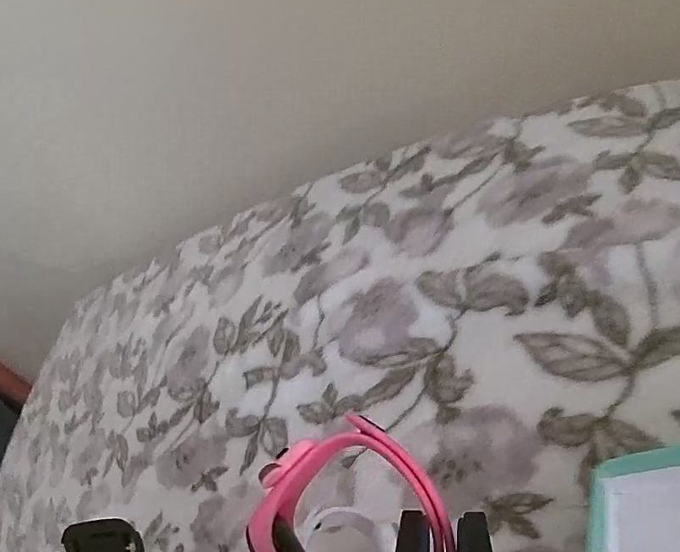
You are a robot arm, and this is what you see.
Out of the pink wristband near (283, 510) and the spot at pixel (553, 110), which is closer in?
pink wristband near (283, 510)

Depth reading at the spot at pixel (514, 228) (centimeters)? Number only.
30.6

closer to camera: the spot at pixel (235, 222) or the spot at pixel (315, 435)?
spot at pixel (315, 435)

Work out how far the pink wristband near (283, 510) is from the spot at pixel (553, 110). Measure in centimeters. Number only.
35.5

